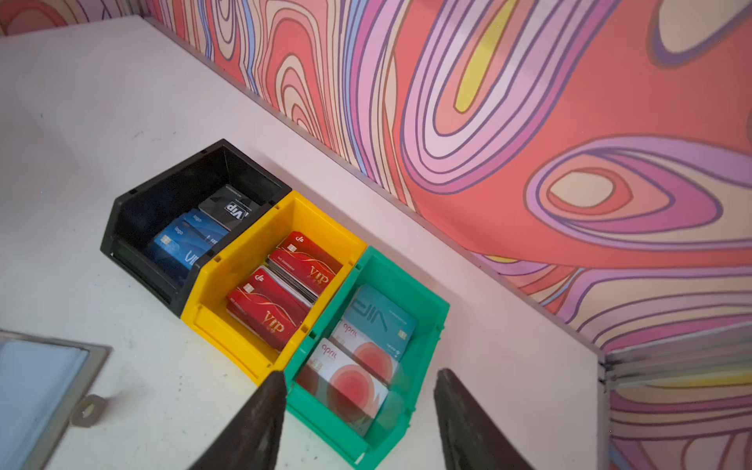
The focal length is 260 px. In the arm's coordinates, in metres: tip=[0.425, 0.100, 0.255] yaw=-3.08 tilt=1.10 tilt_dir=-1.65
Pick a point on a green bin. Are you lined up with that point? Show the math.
Green bin: at (428, 332)
Where the gripper would land if lowered vertically: (303, 417)
Gap right in the picture ≈ 0.131 m
Gap up in the picture ≈ 0.076 m
Picture right, in the arm's axes = (cos(yaw), sin(yaw)) = (cos(-3.08), sin(-3.08)) = (-0.998, -0.062)
Picture up, in the arm's axes = (-sin(yaw), cos(yaw)) = (0.062, -0.998)
Move = gap right * picture right + gap up * picture up = 0.131 * (-0.998, -0.062) + 0.076 * (0.062, -0.998) = (-0.126, -0.084) m
New position = tip + move = (0.425, 0.100) + (-0.126, -0.084) = (0.299, 0.016) m
Length of the move = sqrt((-0.126)^2 + (-0.084)^2) = 0.151 m
Lined up (within 0.02 m)? 0.151 >= 0.02, so no
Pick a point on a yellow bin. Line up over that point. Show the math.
Yellow bin: at (244, 349)
Where the gripper would land if lowered vertically: (303, 417)
Gap right in the picture ≈ -0.066 m
Gap up in the picture ≈ 0.054 m
Picture right, in the arm's axes = (cos(yaw), sin(yaw)) = (cos(-3.08), sin(-3.08)) = (-0.998, -0.062)
Picture up, in the arm's axes = (-sin(yaw), cos(yaw)) = (0.062, -0.998)
Move = gap right * picture right + gap up * picture up = -0.066 * (-0.998, -0.062) + 0.054 * (0.062, -0.998) = (0.069, -0.050) m
New position = tip + move = (0.425, 0.100) + (0.069, -0.050) = (0.494, 0.050) m
Length of the move = sqrt(0.069^2 + (-0.050)^2) = 0.085 m
Lined up to begin with (within 0.02 m)? 0.085 >= 0.02, so no
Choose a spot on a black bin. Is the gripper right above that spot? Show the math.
Black bin: at (123, 211)
Where the gripper would land if lowered vertically: (303, 417)
Gap right in the picture ≈ -0.215 m
Gap up in the picture ≈ 0.173 m
Picture right, in the arm's axes = (cos(yaw), sin(yaw)) = (cos(-3.08), sin(-3.08)) = (-0.998, -0.062)
Picture up, in the arm's axes = (-sin(yaw), cos(yaw)) = (0.062, -0.998)
Move = gap right * picture right + gap up * picture up = -0.215 * (-0.998, -0.062) + 0.173 * (0.062, -0.998) = (0.225, -0.159) m
New position = tip + move = (0.425, 0.100) + (0.225, -0.159) = (0.650, -0.059) m
Length of the move = sqrt(0.225^2 + (-0.159)^2) = 0.276 m
Lined up (within 0.02 m)? 0.276 >= 0.02, so no
